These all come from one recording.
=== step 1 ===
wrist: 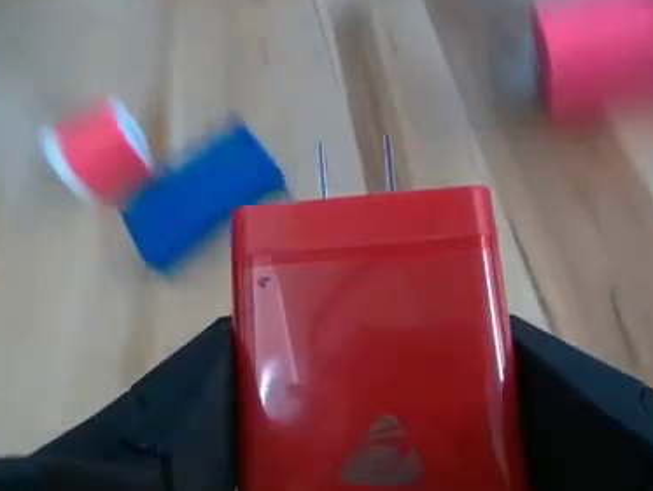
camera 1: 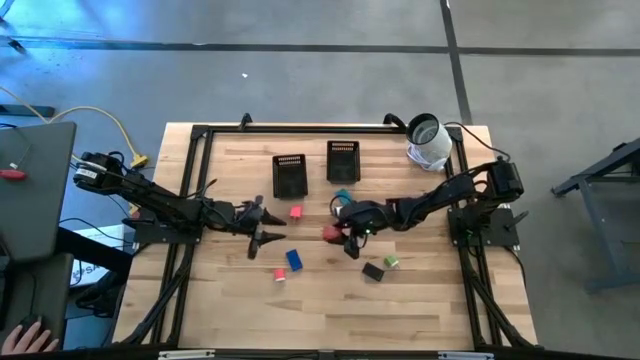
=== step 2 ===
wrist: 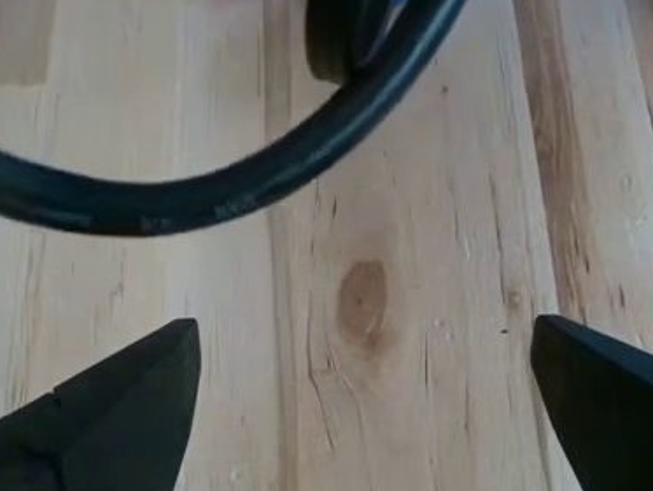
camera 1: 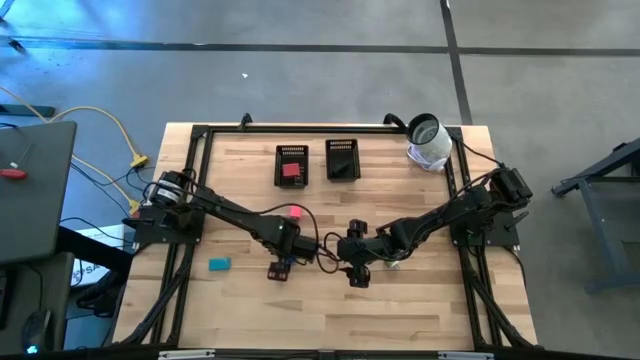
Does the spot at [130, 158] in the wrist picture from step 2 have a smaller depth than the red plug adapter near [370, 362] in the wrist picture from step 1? no
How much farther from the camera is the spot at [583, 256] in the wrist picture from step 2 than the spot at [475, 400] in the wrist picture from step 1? 10.9 cm
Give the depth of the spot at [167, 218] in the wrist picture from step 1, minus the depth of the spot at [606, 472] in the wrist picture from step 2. 13.6 cm
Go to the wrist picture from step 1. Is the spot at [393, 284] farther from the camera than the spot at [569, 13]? no
